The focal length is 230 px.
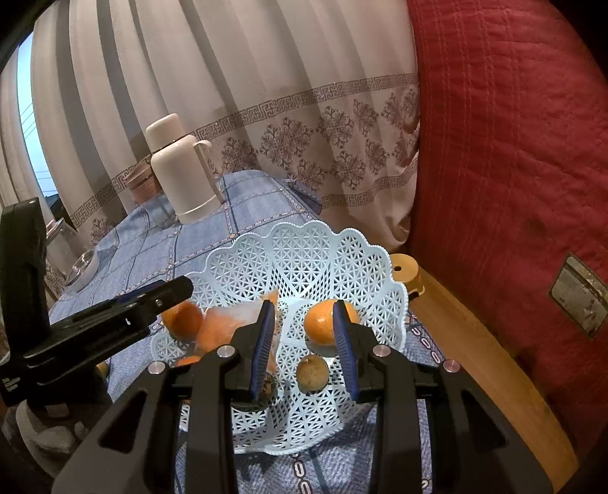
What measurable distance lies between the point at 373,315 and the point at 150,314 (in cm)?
16.0

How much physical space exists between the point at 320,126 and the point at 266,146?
0.204 m

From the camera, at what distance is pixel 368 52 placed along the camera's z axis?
1.924 ft

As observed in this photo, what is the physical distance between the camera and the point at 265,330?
3.75 inches

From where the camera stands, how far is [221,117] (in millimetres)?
611

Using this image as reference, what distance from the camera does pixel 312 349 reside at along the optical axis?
186 mm

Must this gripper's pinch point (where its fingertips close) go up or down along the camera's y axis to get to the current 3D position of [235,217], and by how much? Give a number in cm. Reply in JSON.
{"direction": "up", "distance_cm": 9.5}

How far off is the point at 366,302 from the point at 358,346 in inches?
4.30

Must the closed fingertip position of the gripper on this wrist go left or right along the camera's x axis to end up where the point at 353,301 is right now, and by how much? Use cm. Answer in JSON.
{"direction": "right", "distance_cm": 4.5}

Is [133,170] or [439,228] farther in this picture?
[439,228]

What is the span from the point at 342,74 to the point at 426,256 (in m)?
0.873

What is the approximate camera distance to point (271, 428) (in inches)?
4.82

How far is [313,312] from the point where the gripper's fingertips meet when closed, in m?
0.053

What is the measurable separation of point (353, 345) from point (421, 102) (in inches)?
41.60

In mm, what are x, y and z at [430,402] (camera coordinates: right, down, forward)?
(46, 55, 61)

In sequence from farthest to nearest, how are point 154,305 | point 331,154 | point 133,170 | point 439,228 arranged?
point 439,228 → point 331,154 → point 133,170 → point 154,305

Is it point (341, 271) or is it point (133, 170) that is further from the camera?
point (133, 170)

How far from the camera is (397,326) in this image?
0.133 metres

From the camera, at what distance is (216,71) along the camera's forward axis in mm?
522

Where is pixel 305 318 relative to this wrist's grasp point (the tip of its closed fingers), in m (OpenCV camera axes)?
(0.002, 0.020, 0.054)

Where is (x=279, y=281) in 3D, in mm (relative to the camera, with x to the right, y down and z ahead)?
(-23, 36, 253)

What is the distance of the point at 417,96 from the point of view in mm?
743

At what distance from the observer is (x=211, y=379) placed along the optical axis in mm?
62

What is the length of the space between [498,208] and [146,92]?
1.156 meters

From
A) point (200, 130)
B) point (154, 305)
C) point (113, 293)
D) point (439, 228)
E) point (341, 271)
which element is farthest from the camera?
point (439, 228)

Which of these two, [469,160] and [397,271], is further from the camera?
[397,271]

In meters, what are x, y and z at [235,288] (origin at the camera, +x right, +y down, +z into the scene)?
(-0.072, 0.045, 0.249)
